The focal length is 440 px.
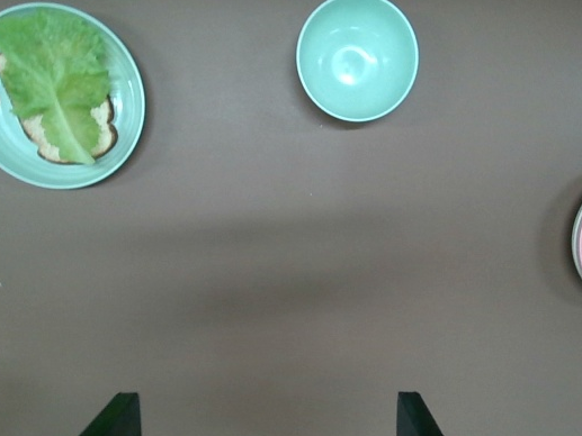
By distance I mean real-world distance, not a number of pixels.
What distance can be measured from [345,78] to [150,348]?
425mm

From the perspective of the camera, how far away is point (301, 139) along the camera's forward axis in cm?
54.4

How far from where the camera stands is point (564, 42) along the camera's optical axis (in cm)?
54.6

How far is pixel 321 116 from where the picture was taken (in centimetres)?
54.1

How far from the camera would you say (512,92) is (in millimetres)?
551

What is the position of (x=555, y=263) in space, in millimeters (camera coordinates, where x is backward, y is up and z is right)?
(-589, -63, 364)

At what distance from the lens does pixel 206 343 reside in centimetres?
57.4

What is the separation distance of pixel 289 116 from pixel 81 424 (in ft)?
1.629

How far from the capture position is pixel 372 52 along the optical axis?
0.518 meters

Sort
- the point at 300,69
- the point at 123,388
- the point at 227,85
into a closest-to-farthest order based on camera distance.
the point at 300,69 → the point at 227,85 → the point at 123,388

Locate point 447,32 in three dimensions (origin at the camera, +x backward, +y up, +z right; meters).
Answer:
(-0.536, 0.227, 0.191)

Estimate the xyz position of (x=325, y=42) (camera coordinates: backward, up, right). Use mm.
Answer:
(-508, 202, 40)

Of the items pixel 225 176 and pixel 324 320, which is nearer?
pixel 225 176

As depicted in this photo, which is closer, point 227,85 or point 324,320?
point 227,85

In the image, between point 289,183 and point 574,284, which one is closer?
point 289,183

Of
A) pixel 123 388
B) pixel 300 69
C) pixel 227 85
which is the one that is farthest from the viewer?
pixel 123 388

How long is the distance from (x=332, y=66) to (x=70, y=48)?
0.292 metres

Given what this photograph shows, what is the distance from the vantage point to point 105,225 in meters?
0.544

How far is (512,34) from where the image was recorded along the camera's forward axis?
1.774 feet

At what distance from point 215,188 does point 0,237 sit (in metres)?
0.272

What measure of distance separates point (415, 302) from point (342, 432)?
0.703 ft

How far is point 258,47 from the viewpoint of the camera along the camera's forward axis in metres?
0.525

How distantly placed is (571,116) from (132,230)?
580 millimetres
